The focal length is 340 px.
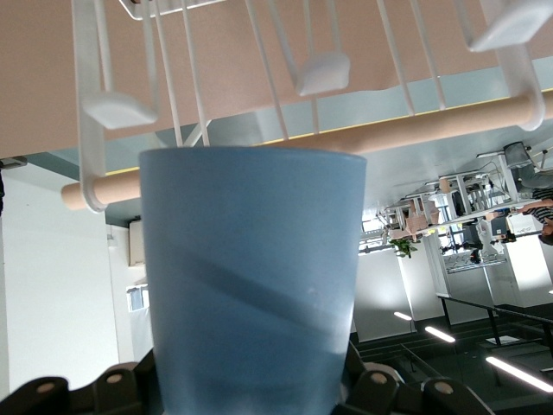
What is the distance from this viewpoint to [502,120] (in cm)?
15.9

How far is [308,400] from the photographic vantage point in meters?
0.099

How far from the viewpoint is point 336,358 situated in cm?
10.5

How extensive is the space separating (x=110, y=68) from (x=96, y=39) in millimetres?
36

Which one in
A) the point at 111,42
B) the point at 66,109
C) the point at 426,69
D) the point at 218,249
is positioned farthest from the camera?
the point at 426,69

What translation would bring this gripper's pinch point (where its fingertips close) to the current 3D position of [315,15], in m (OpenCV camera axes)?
(0.045, -0.245, 0.147)

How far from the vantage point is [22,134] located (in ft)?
1.383

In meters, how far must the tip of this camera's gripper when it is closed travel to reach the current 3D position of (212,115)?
0.365

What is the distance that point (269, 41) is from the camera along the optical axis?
335 millimetres

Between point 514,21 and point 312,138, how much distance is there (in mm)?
86

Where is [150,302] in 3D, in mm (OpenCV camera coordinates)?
(-39, 28, 102)

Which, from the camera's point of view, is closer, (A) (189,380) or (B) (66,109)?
(A) (189,380)

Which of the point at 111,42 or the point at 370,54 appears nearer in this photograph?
the point at 111,42

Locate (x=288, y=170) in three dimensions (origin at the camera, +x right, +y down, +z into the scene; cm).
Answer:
(0.2, -1.0, 8.1)

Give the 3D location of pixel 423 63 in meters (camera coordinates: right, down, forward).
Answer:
(0.184, -0.188, 0.424)

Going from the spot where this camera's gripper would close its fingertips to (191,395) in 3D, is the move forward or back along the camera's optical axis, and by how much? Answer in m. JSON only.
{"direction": "back", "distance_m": 0.068}

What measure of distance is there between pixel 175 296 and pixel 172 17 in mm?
274

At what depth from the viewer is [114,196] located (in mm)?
167

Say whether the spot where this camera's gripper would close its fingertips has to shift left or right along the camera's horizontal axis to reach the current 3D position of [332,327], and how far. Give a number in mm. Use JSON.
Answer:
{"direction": "right", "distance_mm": 26}

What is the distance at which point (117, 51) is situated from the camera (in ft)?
1.014

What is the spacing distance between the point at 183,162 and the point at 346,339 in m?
0.075

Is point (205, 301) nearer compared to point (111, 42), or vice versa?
point (205, 301)

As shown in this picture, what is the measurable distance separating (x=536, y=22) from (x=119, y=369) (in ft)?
0.615

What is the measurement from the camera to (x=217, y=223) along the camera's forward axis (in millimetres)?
83

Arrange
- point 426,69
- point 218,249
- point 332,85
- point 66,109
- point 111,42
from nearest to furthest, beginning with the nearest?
point 218,249 < point 332,85 < point 111,42 < point 66,109 < point 426,69

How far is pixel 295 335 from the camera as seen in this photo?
9.2cm

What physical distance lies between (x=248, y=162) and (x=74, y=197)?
12.7cm
